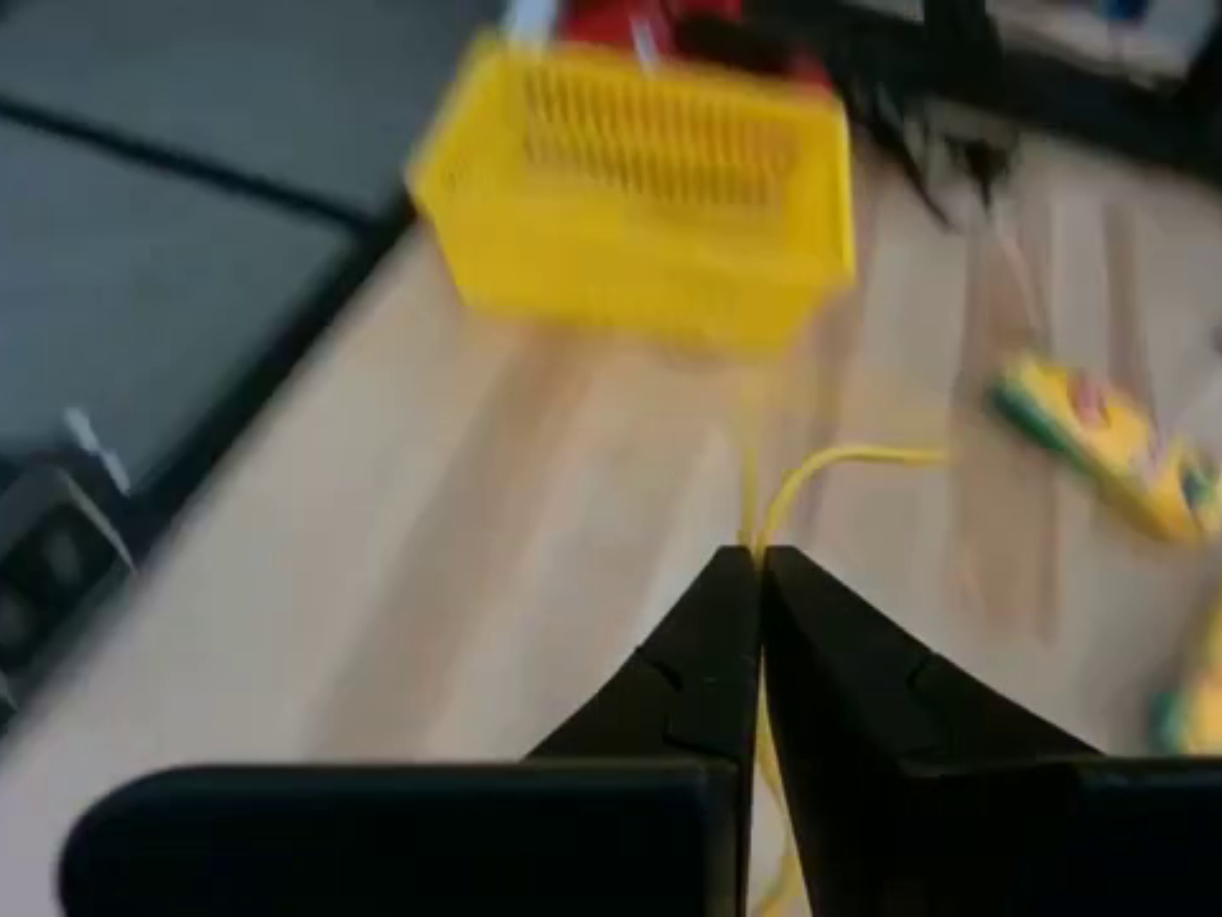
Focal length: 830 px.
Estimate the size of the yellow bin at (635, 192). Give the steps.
Actual size ≈ 15.7 cm
Edge pixels: (416, 158), (851, 231)
Size in pixels = √((851 − 416)² + (231 − 158)²) = 441 px
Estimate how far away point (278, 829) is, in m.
0.033
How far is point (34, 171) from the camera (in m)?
1.558
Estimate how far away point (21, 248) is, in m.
1.435
